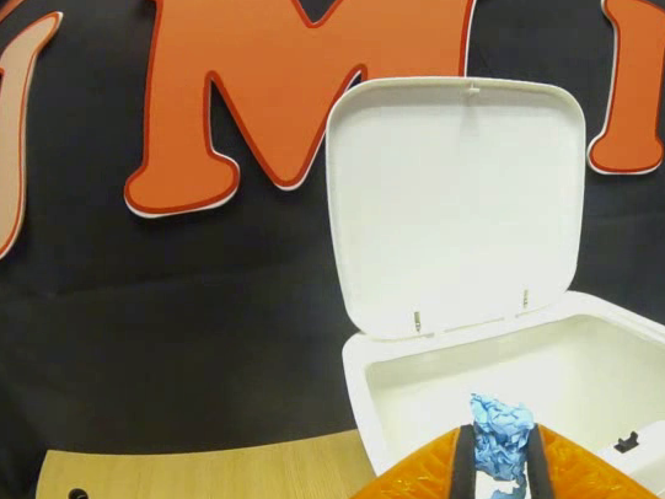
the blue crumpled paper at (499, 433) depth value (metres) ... 0.13
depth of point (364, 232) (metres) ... 0.25
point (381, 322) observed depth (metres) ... 0.27
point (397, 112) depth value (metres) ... 0.22
